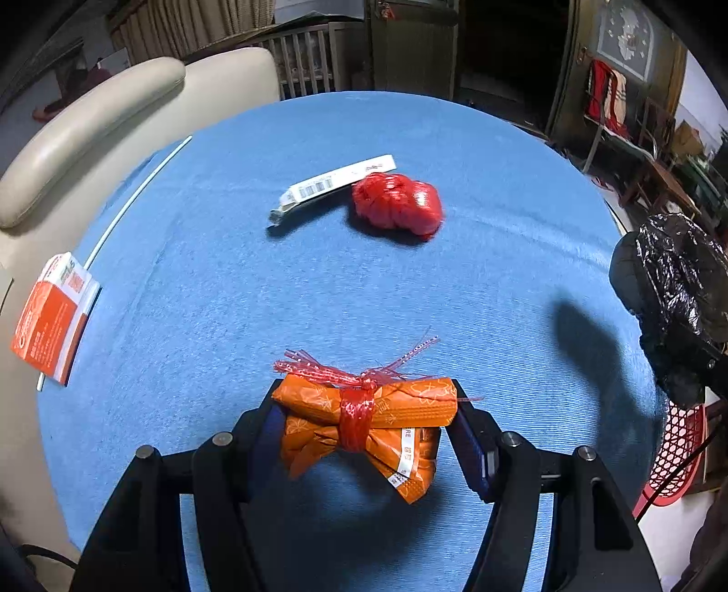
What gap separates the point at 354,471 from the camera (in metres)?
0.13

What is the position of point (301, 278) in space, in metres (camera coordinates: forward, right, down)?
(0.203, -0.046, -0.026)

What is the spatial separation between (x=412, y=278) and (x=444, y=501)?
0.15m

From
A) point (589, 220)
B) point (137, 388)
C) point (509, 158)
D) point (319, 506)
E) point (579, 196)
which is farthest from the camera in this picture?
point (509, 158)

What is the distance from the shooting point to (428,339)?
0.564 feet

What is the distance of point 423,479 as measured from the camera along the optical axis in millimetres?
88

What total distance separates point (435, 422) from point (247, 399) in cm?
11.8

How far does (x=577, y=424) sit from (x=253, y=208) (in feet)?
1.09

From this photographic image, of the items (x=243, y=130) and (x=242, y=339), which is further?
(x=243, y=130)

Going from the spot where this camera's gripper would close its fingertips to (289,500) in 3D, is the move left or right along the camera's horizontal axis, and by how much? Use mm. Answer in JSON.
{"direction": "left", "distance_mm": 41}

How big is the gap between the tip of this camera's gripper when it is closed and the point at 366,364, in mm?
36

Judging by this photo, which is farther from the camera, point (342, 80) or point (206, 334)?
point (342, 80)

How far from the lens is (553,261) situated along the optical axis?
20.1cm

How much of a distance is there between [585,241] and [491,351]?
184mm

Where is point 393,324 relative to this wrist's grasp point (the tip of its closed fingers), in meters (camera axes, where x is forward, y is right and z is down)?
(0.048, 0.019, -0.027)

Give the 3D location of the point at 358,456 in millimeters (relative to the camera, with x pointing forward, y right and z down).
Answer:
(138, -3, 78)

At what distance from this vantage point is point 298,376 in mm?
100

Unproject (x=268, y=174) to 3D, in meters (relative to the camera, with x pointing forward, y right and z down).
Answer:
(0.292, -0.114, -0.165)

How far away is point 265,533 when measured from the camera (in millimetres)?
114

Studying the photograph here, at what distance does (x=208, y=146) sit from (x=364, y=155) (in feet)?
1.02

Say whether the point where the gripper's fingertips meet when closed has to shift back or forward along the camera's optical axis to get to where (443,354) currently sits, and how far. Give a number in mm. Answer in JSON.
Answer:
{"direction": "forward", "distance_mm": 36}

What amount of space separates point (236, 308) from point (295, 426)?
0.421ft

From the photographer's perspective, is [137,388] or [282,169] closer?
[137,388]

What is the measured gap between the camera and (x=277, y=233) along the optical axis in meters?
0.23

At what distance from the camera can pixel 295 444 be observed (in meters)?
0.09

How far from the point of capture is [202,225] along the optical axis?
25.2 cm

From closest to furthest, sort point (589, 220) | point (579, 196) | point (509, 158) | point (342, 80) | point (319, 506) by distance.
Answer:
point (319, 506), point (589, 220), point (579, 196), point (509, 158), point (342, 80)
